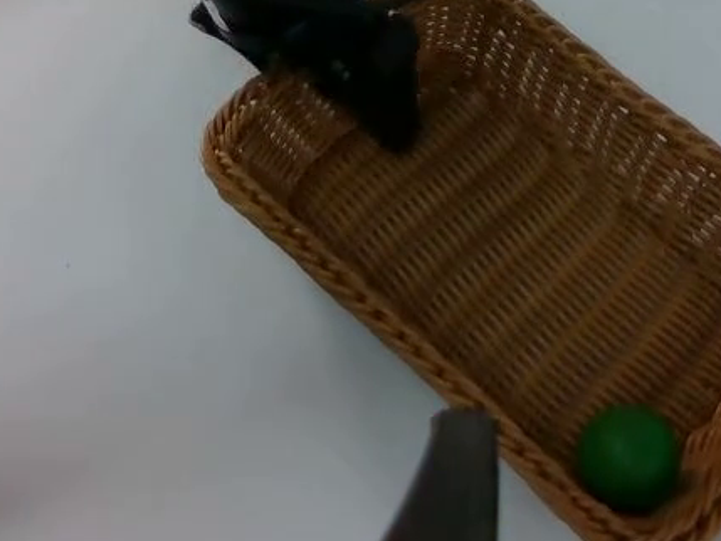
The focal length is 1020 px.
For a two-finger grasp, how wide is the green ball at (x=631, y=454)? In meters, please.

It measures about 0.043 meters.

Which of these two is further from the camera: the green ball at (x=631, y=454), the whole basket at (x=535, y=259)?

The whole basket.

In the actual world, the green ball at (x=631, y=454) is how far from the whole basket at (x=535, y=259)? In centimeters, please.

About 12.6 centimeters, straight-line.

